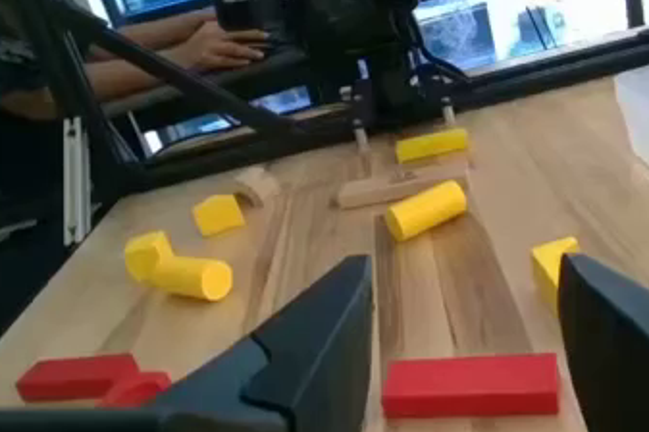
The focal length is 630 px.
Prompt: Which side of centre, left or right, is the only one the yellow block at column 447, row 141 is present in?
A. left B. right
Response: B

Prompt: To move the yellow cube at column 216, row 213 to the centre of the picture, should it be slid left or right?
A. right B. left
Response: A

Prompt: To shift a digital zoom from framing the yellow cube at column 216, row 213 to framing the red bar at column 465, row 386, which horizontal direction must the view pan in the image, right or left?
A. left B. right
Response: B

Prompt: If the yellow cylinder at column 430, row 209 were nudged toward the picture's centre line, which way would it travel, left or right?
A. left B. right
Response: A

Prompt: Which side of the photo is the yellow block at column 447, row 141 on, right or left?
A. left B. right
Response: B

